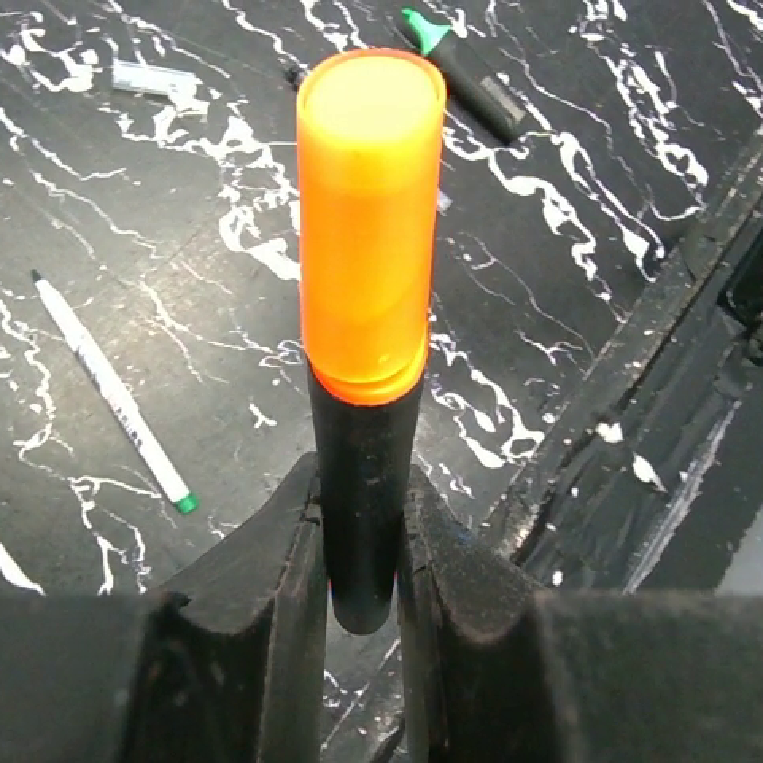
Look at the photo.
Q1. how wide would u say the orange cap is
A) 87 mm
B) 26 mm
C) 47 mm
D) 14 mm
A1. D

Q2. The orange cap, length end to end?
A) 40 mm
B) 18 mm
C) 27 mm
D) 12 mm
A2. A

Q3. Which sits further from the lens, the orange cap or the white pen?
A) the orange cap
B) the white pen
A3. B

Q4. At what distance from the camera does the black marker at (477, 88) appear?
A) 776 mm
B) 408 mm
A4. B

